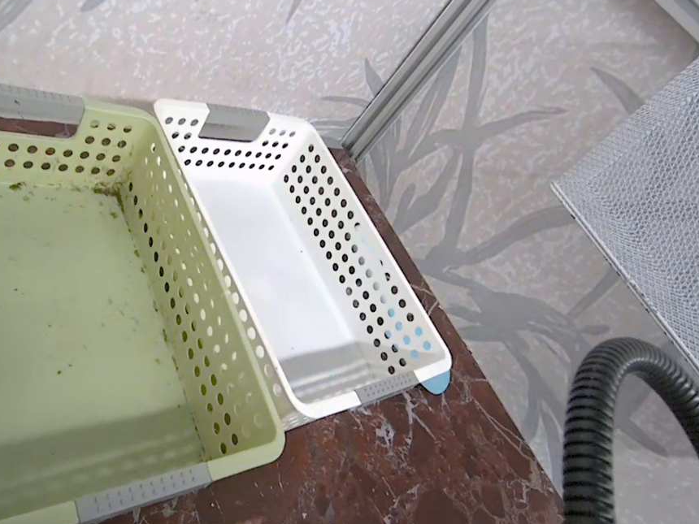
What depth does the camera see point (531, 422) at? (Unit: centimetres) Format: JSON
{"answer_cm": 76.8}

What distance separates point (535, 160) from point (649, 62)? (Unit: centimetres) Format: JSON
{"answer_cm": 14.1}

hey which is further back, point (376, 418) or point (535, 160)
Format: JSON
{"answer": "point (535, 160)"}

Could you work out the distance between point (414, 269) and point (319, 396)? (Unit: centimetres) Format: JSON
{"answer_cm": 29.1}

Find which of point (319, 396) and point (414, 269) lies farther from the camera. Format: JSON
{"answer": "point (414, 269)"}

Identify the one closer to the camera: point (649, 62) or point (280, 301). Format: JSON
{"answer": "point (280, 301)"}

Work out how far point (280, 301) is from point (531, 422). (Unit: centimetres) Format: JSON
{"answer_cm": 40.4}

